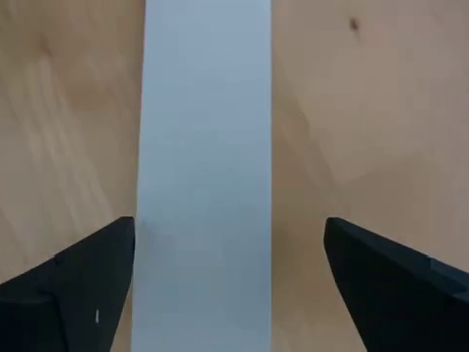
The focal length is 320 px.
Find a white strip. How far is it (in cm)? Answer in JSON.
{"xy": [201, 267], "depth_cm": 12.8}
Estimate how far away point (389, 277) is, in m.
0.073
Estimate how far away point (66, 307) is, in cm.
6.2
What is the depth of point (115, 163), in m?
0.138
